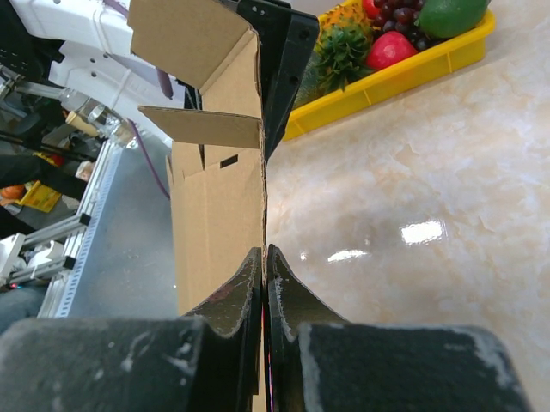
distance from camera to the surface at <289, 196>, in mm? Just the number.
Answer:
563
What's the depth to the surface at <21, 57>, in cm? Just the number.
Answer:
40.3
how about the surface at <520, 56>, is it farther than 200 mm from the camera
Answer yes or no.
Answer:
yes
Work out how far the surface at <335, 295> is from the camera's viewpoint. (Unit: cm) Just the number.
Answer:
44.0
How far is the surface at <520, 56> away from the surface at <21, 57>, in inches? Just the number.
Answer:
25.7
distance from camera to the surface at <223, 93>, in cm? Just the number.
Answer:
19.6
